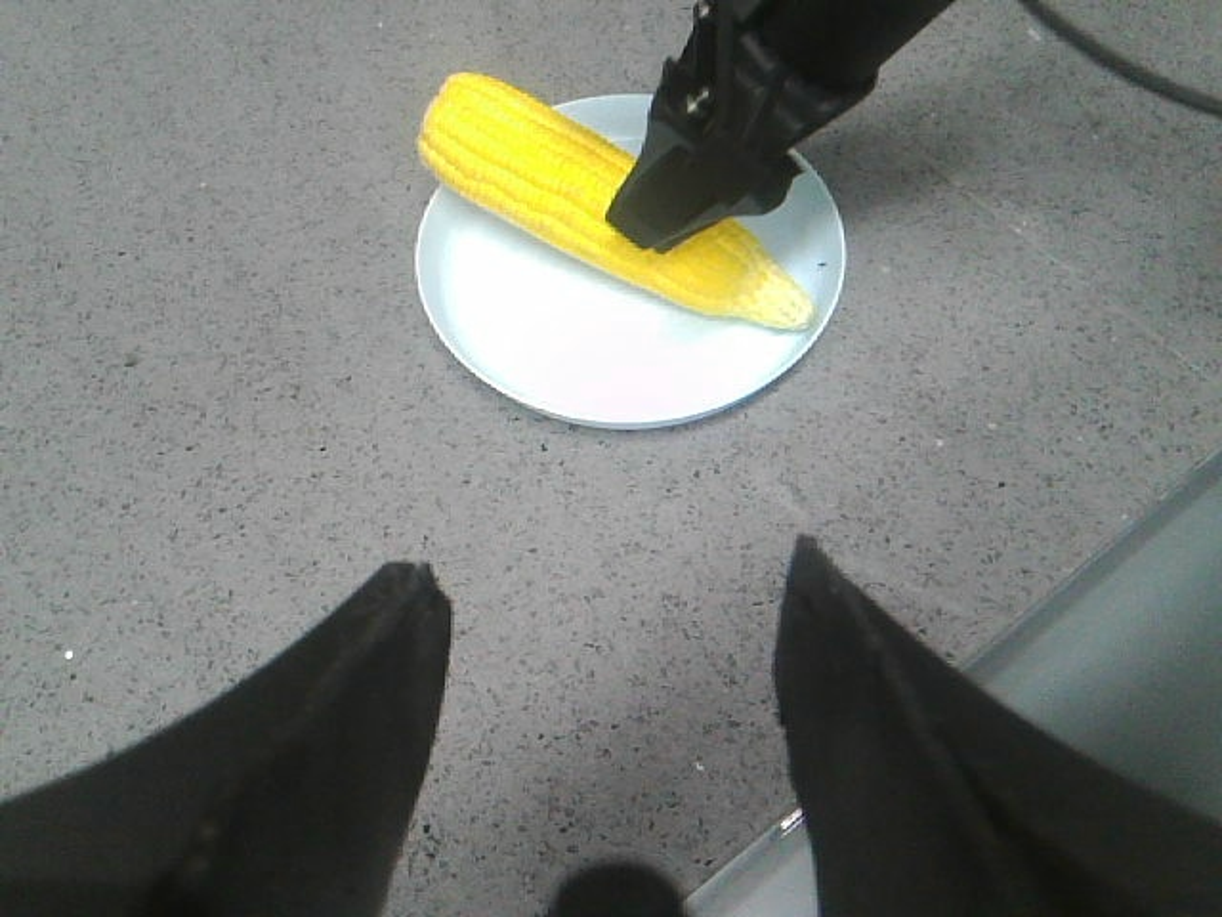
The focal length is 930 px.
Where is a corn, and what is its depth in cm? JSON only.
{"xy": [506, 151], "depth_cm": 38.2}
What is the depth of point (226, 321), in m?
0.412
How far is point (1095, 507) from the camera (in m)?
0.351
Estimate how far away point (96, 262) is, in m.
0.433
